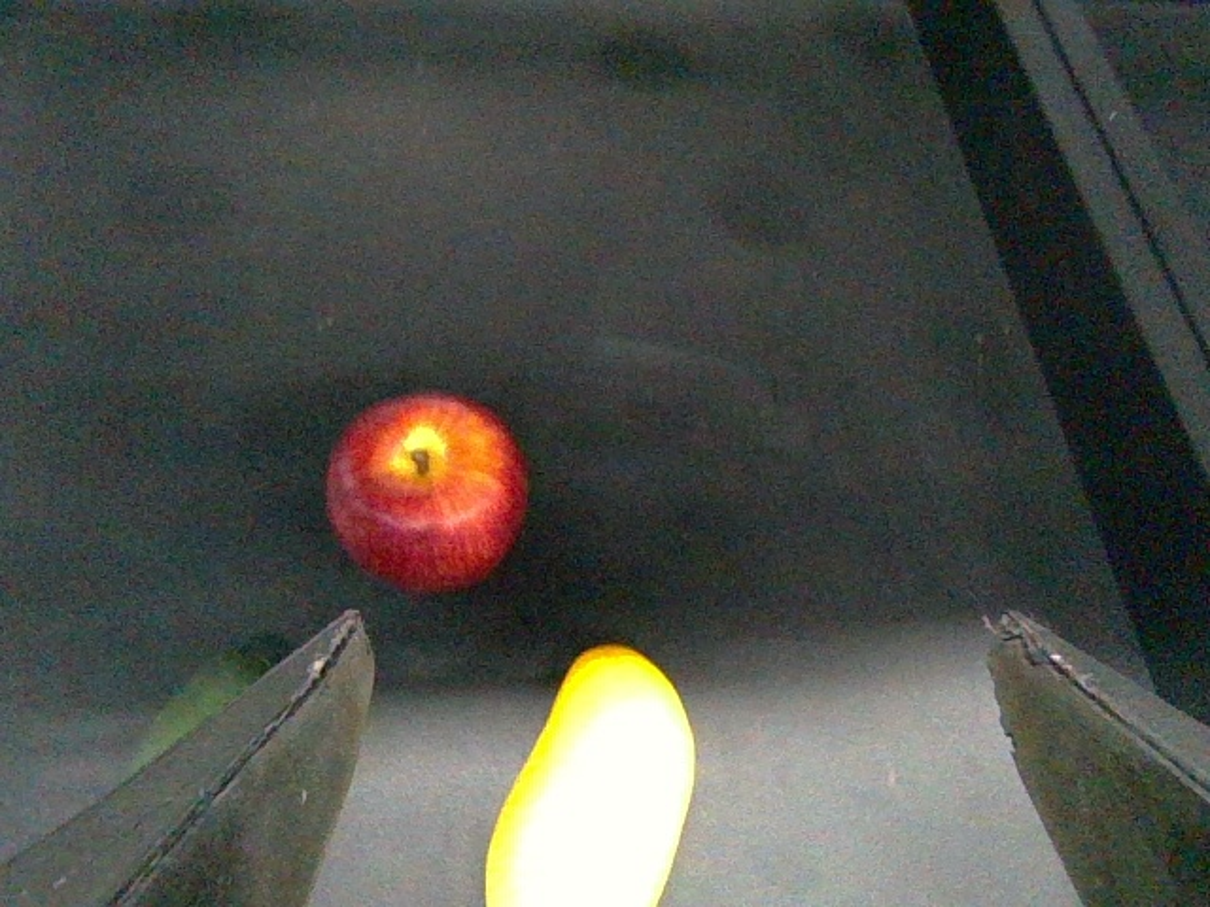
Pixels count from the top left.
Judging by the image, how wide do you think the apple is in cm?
7.6cm.
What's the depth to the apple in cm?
27.7cm.
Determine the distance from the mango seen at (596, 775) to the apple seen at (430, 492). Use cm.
11.6cm.
